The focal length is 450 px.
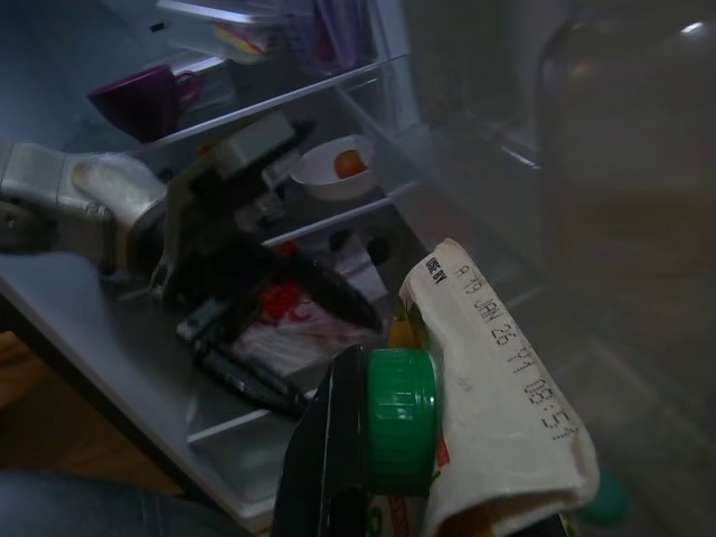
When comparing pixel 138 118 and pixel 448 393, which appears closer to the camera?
pixel 448 393

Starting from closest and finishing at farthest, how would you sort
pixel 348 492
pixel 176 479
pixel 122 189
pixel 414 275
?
pixel 348 492, pixel 414 275, pixel 122 189, pixel 176 479

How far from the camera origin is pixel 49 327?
47.6 centimetres

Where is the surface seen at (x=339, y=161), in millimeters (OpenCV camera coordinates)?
(-27, -145, 649)

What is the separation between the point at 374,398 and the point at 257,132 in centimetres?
14.1

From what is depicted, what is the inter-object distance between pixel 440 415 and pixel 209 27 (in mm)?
583

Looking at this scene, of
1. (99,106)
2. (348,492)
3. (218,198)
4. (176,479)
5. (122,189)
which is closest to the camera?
(348,492)

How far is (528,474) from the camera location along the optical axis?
0.195 feet

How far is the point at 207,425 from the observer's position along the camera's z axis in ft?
2.24

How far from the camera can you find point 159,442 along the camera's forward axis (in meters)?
0.61

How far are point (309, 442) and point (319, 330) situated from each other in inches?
23.44

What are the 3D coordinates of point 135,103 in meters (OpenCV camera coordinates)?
(-0.237, -0.170, 0.480)

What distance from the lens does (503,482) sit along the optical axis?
0.197 feet

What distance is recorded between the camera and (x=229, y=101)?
554 mm

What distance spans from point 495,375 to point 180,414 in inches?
27.40

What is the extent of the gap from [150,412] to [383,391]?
625 millimetres

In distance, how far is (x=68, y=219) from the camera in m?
0.27

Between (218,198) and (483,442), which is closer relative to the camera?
(483,442)

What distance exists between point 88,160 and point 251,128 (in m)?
0.15

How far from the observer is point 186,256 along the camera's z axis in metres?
0.22

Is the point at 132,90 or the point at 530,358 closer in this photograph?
the point at 530,358

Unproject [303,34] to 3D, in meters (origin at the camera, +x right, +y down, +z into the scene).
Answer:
(-0.062, -0.262, 0.516)

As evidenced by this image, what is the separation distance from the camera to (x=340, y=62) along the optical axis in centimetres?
51.3
